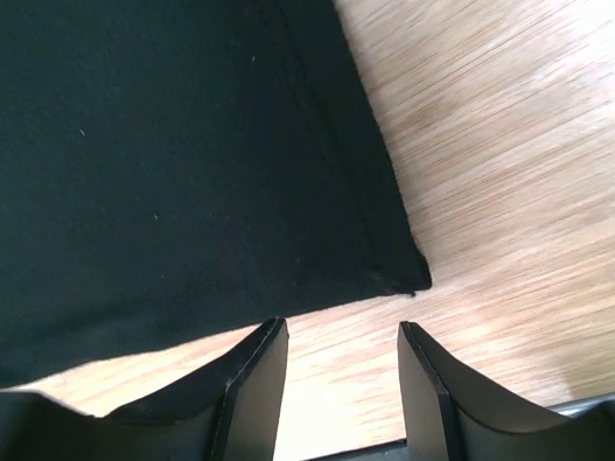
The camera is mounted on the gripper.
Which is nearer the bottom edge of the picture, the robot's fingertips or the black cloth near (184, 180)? The robot's fingertips.
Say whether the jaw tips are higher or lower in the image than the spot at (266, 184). Lower.
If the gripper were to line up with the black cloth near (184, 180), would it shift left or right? Left.
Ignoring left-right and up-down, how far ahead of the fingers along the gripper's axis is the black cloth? Approx. 0.046 metres.
